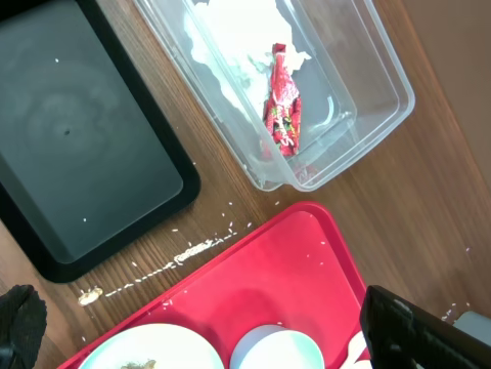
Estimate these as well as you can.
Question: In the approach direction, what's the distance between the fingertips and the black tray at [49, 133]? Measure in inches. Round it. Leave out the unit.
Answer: 11

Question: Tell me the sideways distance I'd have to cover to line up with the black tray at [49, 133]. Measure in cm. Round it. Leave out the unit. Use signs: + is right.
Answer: -16

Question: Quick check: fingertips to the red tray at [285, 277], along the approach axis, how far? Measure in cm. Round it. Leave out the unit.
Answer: 27

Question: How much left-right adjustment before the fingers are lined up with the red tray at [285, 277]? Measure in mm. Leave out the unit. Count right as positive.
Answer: 109

